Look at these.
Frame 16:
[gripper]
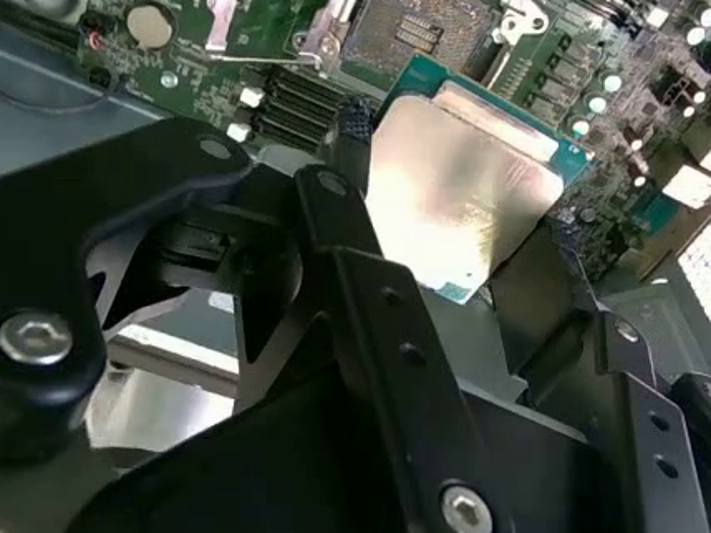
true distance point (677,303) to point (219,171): 27 centimetres.
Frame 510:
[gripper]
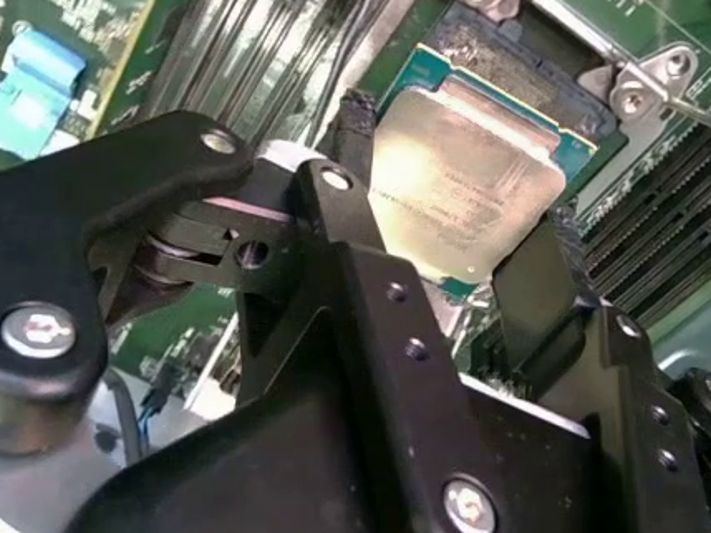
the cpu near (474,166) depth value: 14 centimetres.
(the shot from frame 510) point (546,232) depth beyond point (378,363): 7 centimetres.
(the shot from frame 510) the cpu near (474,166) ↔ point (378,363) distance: 8 centimetres.
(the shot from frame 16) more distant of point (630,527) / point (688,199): Point (688,199).
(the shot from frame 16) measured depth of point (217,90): 32 centimetres.
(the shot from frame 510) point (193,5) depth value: 16 centimetres.
